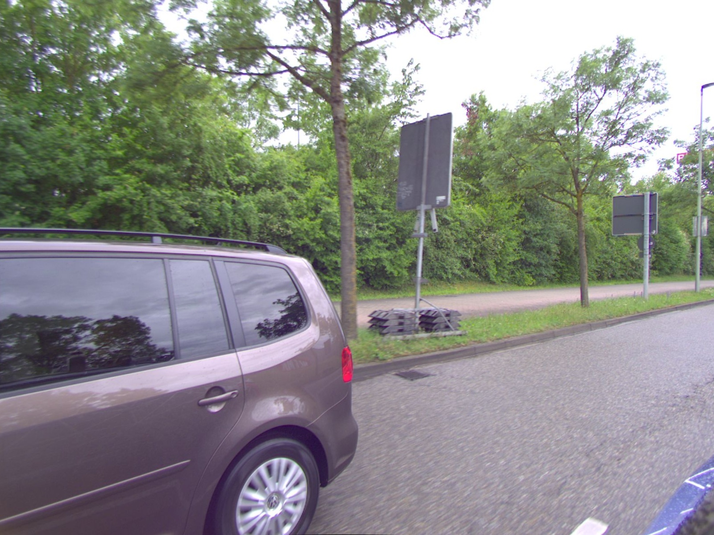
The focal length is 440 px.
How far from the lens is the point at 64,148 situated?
10.3m

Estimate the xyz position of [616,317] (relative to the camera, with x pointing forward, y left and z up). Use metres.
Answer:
(12.23, -7.01, -1.31)

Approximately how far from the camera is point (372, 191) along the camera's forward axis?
1861cm

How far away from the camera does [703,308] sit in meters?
16.7

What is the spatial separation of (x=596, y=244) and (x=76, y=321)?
3143 cm

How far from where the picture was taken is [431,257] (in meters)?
19.8

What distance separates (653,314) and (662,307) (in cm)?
149

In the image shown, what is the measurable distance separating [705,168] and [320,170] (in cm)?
1998

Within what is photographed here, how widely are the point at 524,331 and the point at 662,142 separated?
706 cm

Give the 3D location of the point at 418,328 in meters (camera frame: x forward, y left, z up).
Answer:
(8.04, -1.11, -1.07)

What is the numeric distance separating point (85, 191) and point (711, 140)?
103 feet

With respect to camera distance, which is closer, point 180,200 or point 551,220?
point 180,200

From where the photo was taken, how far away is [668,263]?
4199 centimetres

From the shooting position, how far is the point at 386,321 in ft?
24.2

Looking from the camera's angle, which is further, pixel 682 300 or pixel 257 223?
pixel 682 300

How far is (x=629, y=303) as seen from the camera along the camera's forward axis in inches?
571

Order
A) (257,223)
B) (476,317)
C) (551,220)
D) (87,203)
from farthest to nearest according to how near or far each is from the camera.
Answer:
(551,220) > (257,223) > (87,203) > (476,317)

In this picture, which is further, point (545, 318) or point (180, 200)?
point (180, 200)

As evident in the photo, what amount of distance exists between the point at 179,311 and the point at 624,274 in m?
38.9

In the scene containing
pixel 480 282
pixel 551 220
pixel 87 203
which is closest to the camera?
pixel 87 203

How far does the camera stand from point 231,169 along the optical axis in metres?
14.2

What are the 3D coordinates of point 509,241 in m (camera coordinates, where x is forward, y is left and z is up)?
(24.51, -8.36, 1.35)

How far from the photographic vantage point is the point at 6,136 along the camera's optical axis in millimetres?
9827
